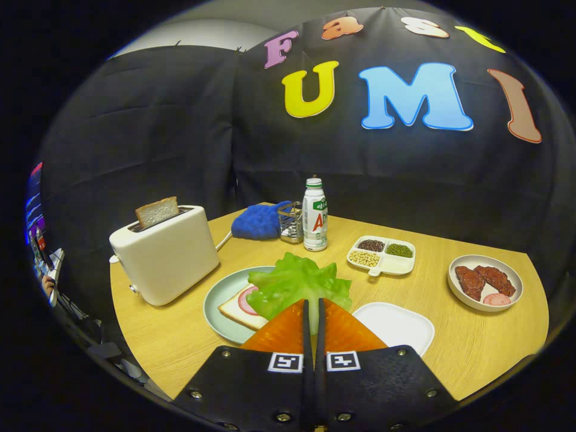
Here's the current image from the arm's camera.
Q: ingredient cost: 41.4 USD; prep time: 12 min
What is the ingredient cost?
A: 41.4 USD
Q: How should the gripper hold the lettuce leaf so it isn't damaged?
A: Gently, with a light grip
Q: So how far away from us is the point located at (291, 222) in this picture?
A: 56.5 cm
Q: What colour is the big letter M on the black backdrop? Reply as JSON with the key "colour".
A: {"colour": "blue"}
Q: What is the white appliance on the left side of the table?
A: A toaster
